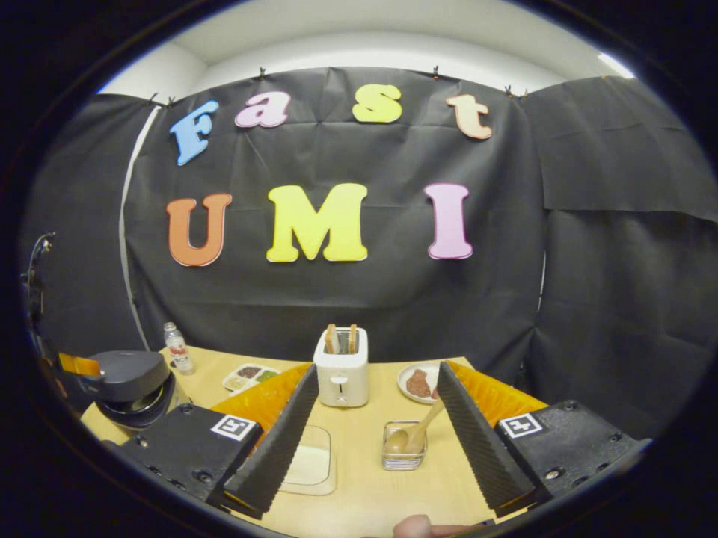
1. What's the z-distance of the spot at x=351, y=439 from the camera? Report lengths in cm. Roughly is fine. Tell me briefly.
I'd say 39 centimetres.
2. For this image, determine the depth of the chopstick holder at x=403, y=450. Report lengths in cm. Roughly is fine. Tell me briefly.
The camera is 29 centimetres from the chopstick holder at x=403, y=450.
3. Where along the depth axis is the spot at x=244, y=336, counting from the camera? Report lengths in cm. Roughly is fine. Tell me briefly.
81 centimetres from the camera.
